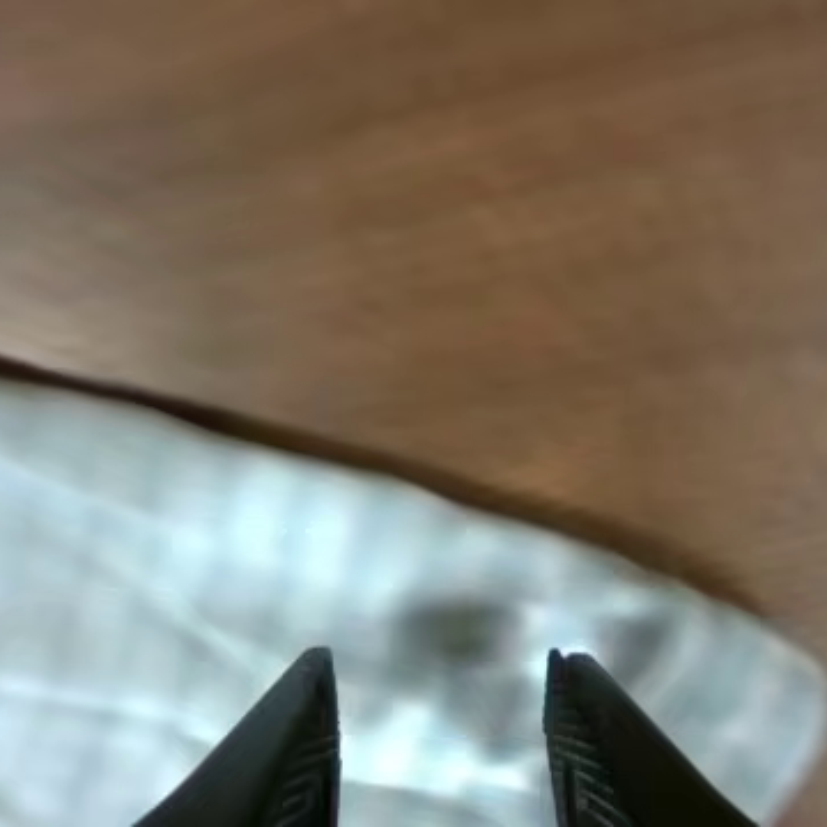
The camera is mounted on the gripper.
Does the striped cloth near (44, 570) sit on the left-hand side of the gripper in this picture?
yes
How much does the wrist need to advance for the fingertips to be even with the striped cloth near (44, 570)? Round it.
2 cm
